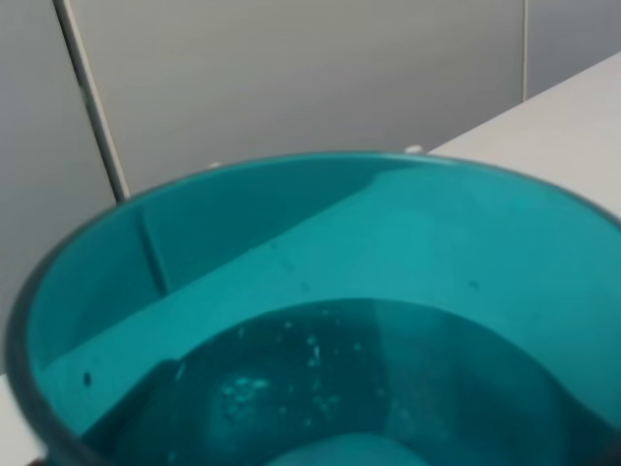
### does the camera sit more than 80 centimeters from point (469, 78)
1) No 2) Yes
1

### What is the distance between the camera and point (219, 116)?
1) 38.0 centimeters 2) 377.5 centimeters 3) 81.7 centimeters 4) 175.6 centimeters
1

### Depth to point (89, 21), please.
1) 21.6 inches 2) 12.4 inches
2

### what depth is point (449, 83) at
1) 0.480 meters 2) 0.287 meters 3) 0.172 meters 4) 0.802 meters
1

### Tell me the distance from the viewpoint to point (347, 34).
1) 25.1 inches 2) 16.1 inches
2

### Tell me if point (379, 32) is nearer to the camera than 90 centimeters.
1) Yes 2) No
1

